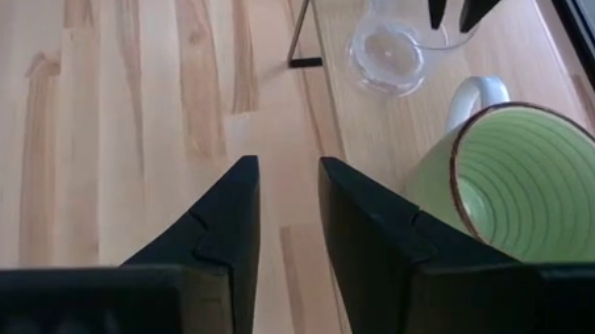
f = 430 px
The forward distance from the fingertips along the tool axis to the light-green mug at x=516, y=179 is 12.5 centimetres.
In the wrist camera view, aligning the jaws with the light-green mug at x=516, y=179 takes a move of 14.2 centimetres right and 7.5 centimetres down.
